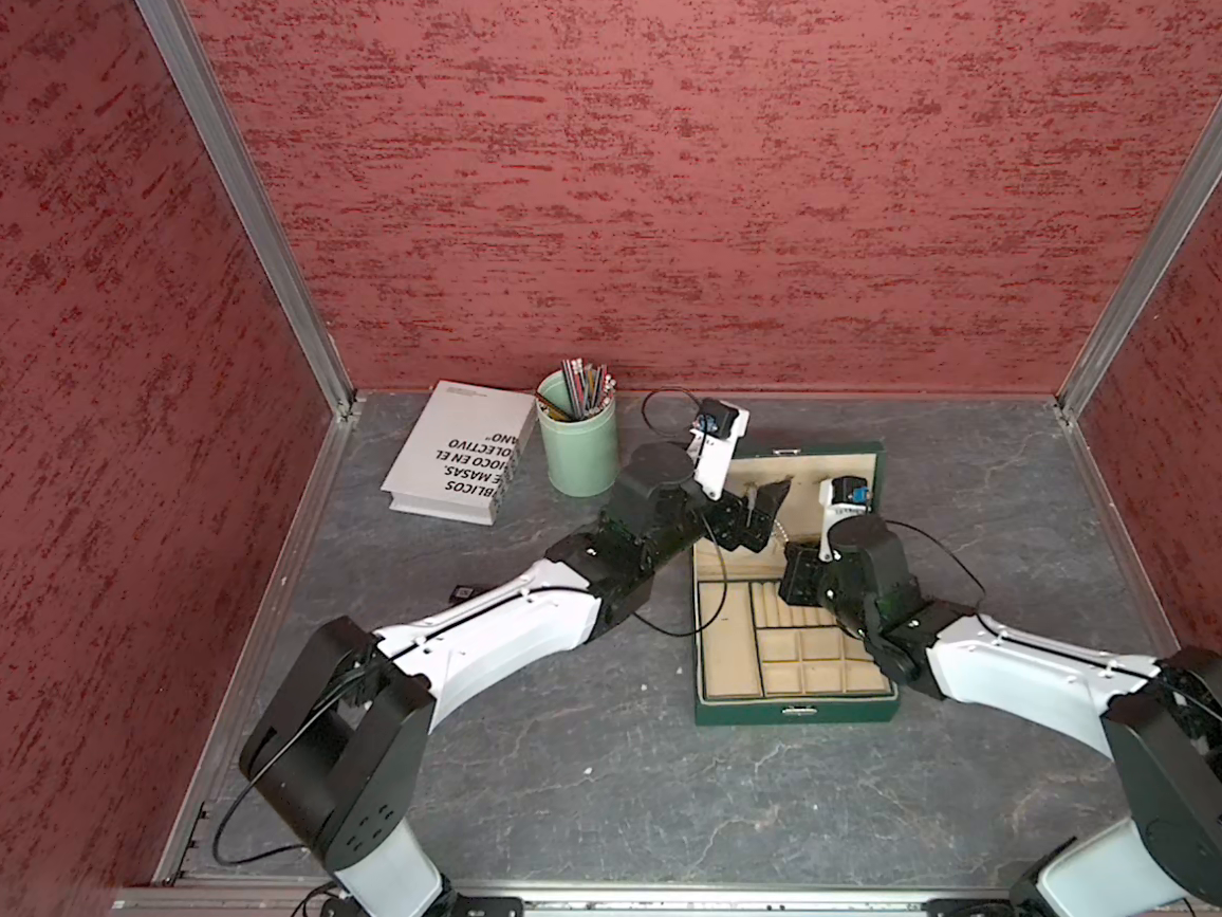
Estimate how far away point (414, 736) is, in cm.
45.7
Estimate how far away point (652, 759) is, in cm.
87.1
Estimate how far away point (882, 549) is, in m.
0.690
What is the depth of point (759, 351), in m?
1.204
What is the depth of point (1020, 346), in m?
1.195
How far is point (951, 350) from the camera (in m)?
1.196
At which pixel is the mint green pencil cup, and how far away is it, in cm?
(591, 461), 104.0 cm
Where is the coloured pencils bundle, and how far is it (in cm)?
(588, 388), 104.2 cm
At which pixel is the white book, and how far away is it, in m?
(458, 459), 1.093 m
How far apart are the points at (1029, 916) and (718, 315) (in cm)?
82.3
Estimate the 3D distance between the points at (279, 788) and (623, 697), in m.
0.493
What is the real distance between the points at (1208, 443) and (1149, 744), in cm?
68.0
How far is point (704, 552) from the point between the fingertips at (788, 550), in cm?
10.8
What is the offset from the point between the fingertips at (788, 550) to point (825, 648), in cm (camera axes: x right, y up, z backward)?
4.2, -11.5, 1.3
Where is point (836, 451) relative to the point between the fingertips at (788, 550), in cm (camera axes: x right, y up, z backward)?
5.2, 11.9, 3.2
